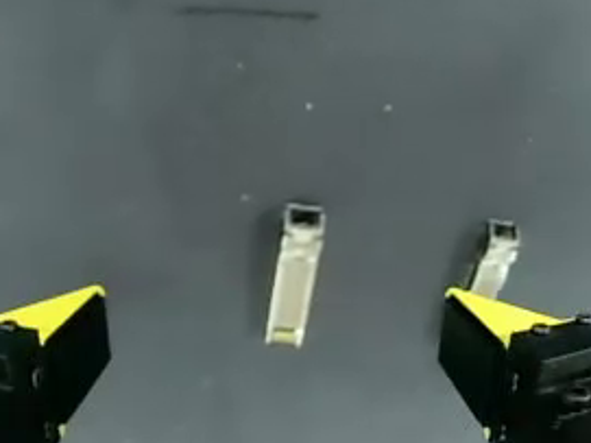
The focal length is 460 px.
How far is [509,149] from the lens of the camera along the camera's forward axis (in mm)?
174

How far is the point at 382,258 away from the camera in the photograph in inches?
7.37

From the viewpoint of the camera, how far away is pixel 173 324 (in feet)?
0.64

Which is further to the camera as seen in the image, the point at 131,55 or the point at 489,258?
the point at 489,258

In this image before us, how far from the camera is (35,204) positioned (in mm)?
173

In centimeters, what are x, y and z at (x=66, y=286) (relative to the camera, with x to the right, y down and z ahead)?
(-10.0, 3.3, 18.6)

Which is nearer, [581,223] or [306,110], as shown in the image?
[306,110]

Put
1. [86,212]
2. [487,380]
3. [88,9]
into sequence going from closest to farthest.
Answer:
1. [487,380]
2. [88,9]
3. [86,212]

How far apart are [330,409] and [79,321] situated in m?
0.15

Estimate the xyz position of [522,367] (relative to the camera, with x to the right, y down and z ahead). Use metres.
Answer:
(0.042, 0.029, 0.077)

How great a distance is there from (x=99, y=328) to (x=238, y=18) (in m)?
0.11

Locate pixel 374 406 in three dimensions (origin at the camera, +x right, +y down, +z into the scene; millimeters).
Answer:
(39, 94, 215)

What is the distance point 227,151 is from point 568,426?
0.467ft

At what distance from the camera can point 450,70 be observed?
16.2cm

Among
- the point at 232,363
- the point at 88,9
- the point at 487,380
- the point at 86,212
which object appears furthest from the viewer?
the point at 232,363

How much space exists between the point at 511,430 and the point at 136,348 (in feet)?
0.54

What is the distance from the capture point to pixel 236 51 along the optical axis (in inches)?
6.15

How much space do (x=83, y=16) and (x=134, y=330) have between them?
134 mm

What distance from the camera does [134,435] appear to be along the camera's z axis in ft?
0.71

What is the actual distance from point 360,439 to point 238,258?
0.402 feet

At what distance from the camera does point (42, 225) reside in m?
0.18

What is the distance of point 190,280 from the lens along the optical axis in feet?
0.61

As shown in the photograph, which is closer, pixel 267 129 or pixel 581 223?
pixel 267 129
